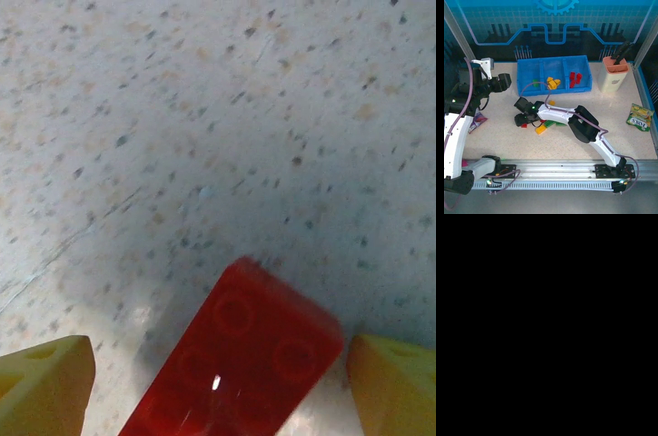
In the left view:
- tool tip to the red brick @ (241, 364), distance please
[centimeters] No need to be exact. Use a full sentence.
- The gap between the jaw tips and the red brick @ (241, 364) is about 1 centimeter.
